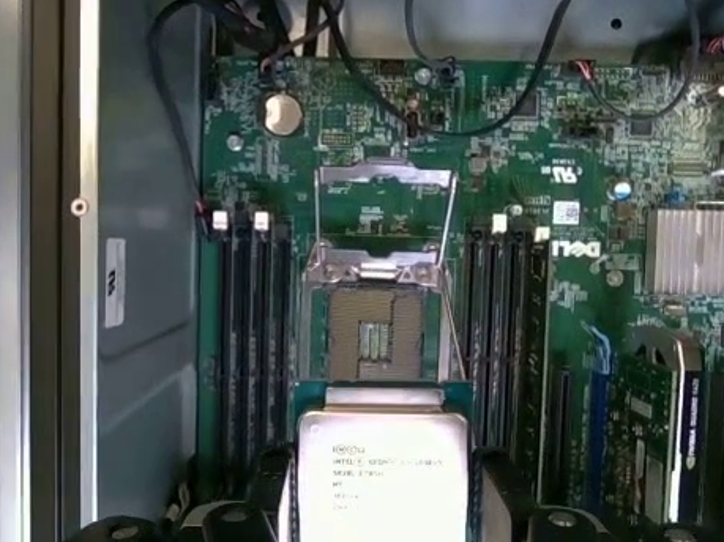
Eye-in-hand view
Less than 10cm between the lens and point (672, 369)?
No.
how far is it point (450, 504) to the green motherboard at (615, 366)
18.6cm.
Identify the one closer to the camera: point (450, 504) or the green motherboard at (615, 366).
Point (450, 504).
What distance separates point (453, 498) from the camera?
14.3cm.
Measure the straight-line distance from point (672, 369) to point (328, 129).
18.9cm.
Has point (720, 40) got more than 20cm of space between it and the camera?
Yes.
